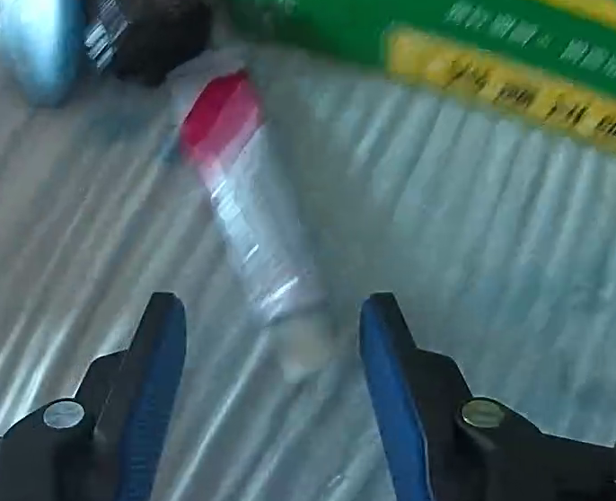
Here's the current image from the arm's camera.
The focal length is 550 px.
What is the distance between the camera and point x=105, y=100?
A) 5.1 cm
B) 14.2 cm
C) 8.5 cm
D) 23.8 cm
B) 14.2 cm
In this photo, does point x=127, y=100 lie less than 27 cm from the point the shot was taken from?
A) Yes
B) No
A) Yes
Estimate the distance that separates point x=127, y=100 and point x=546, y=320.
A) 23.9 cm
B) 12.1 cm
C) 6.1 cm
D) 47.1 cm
B) 12.1 cm
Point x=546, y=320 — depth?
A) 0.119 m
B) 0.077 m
A) 0.119 m
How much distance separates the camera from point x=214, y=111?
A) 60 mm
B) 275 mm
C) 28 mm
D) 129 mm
D) 129 mm
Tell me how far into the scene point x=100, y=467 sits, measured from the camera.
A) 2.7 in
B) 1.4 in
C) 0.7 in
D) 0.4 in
A) 2.7 in
